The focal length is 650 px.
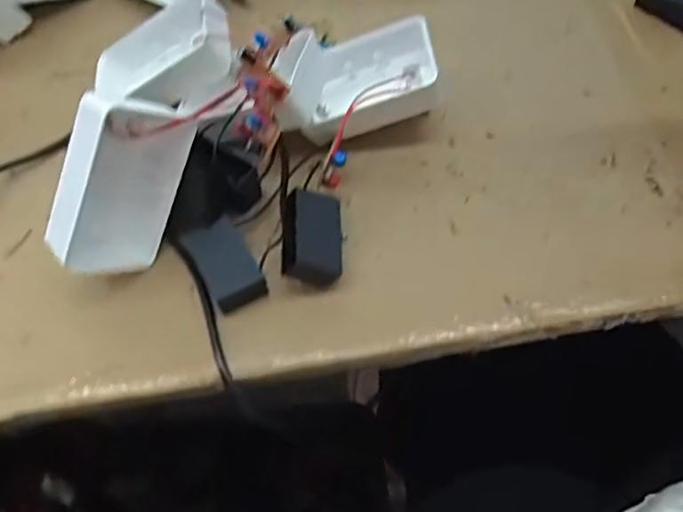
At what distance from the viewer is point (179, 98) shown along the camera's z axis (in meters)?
0.401

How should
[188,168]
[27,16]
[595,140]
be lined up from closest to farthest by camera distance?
[188,168]
[595,140]
[27,16]

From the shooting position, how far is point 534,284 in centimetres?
38.0

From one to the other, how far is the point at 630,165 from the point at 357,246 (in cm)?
18.0

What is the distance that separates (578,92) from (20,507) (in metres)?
0.598

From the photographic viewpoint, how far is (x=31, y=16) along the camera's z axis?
46.3 cm

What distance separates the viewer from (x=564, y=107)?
582mm

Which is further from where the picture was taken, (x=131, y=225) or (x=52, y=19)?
(x=52, y=19)

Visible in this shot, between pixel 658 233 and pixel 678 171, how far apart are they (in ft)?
0.164

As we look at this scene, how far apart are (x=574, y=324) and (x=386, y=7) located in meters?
0.317

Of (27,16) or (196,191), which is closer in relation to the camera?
(196,191)

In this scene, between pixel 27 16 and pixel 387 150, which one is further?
pixel 27 16

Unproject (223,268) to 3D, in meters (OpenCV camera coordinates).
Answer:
(-0.063, 0.007, 0.350)

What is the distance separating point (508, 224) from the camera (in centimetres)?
38.0

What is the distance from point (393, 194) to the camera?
388 millimetres

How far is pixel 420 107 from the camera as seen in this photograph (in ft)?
1.259

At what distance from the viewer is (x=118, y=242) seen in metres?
0.355

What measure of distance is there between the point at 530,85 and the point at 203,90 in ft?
1.011

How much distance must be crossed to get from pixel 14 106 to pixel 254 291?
22.3 cm

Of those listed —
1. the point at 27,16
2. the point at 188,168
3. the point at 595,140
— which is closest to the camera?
the point at 188,168

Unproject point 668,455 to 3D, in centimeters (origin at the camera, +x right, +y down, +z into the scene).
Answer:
(25.8, 15.8, 50.2)

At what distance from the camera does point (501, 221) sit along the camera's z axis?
0.379m

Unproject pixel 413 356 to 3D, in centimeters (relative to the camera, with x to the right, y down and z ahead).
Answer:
(3.9, 5.3, 34.2)
